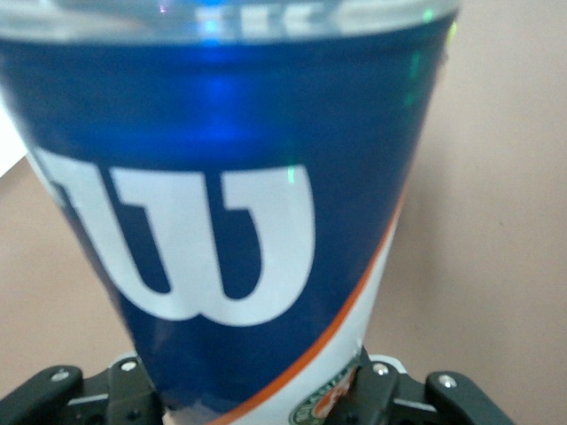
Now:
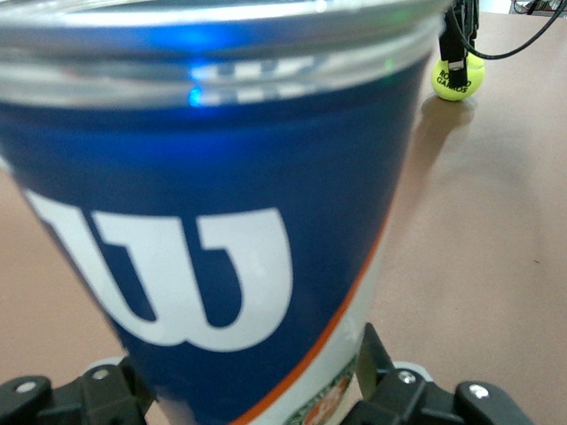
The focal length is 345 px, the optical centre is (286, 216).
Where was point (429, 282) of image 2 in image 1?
[424, 251]
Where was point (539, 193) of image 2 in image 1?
[501, 156]
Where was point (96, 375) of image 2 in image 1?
on the gripper
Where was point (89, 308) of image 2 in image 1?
hidden
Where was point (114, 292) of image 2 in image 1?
moved
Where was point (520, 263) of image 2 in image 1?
[489, 225]
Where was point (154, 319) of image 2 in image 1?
moved
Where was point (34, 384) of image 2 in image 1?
on the gripper
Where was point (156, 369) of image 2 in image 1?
on the gripper
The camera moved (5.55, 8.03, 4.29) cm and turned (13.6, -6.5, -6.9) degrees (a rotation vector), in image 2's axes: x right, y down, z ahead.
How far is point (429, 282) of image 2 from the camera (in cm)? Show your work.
Match in image 1: (424, 251)
Lens distortion: small
With the camera's turn undone = (424, 251) rotated by (-13.6, 6.5, 6.9) degrees = (471, 363)
Shift in y = 363 - 282 = 81 px
Pixels from centre = 363 - 216 = 147 px
Depth = (focal length * move down - pixels from centre * move ahead) / shift = (345 * 8.03 - 147 * 4.29) / 81 = (2770.35 - 630.63) / 81 = 2139.72 / 81 = 26.4 cm
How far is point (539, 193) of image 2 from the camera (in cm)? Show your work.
Match in image 1: (501, 156)
Lens distortion: small
With the camera's turn undone = (501, 156) rotated by (-13.6, 6.5, 6.9) degrees = (560, 268)
Shift in y = 268 - 193 = 75 px
Pixels from centre = 268 - 216 = 52 px
Depth = (focal length * move down - pixels from centre * move ahead) / shift = (345 * 8.03 - 52 * 4.29) / 75 = (2770.35 - 223.08) / 75 = 2547.27 / 75 = 34.0 cm
